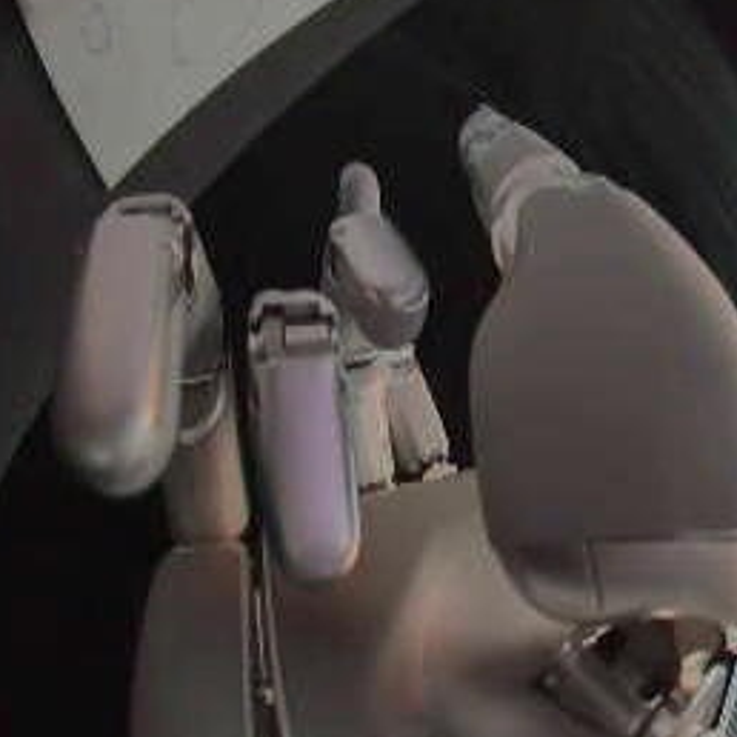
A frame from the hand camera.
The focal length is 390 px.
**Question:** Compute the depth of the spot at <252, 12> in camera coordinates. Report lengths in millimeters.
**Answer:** 191 mm.

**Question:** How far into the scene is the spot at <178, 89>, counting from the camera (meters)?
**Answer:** 0.190 m.

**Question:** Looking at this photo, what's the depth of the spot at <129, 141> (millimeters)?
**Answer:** 184 mm.

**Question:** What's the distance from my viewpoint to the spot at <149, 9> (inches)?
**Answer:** 5.2 in.

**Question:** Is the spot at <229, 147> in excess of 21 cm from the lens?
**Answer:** Yes.

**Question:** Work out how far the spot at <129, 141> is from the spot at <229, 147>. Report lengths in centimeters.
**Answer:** 13.5 cm.

